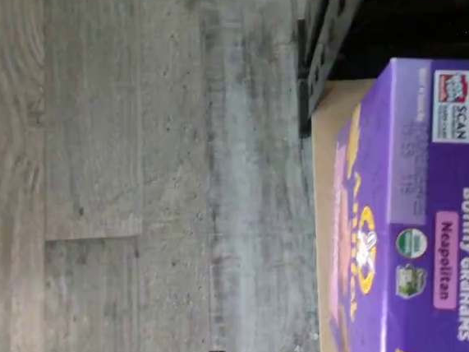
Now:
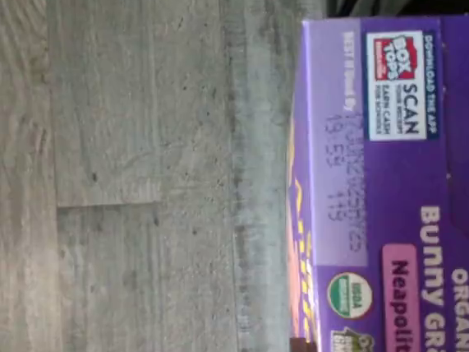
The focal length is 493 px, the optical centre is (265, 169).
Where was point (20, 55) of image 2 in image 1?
[18, 100]
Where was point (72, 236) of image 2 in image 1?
[58, 268]
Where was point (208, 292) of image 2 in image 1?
[185, 322]
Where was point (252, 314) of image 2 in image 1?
[226, 344]
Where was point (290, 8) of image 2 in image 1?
[265, 58]
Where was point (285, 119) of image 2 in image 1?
[260, 157]
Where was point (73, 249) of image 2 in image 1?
[58, 280]
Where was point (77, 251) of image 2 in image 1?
[62, 282]
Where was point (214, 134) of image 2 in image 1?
[194, 171]
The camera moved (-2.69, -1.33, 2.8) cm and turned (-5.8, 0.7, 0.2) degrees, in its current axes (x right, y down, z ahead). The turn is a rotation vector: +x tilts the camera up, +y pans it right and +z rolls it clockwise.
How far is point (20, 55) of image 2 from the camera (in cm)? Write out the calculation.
Match in image 1: (18, 100)
Lens distortion: small
Corrected for the turn = (18, 100) rotated by (5.8, -0.7, -0.2) degrees = (5, 49)
Disparity in x = 5 − 20 = -15 px
Pixels from centre = 5 − 265 = -260 px
Depth = (focal length × move right − pixels from centre × move ahead) ÷ disparity = (493 × (-2.69) − (-260) × 2.8) ÷ (-15) = (-1326.17 − (-728)) ÷ (-15) = -598.17 ÷ (-15) = 39.9 cm
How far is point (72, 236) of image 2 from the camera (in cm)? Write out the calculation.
Match in image 1: (58, 268)
Lens distortion: small
Corrected for the turn = (58, 268) rotated by (5.8, -0.7, -0.2) degrees = (54, 218)
Disparity in x = 54 − 72 = -18 px
Pixels from centre = 54 − 265 = -211 px
Depth = (focal length × move right − pixels from centre × move ahead) ÷ disparity = (493 × (-2.69) − (-211) × 2.8) ÷ (-18) = (-1326.17 − (-590.8)) ÷ (-18) = -735.37 ÷ (-18) = 40.9 cm
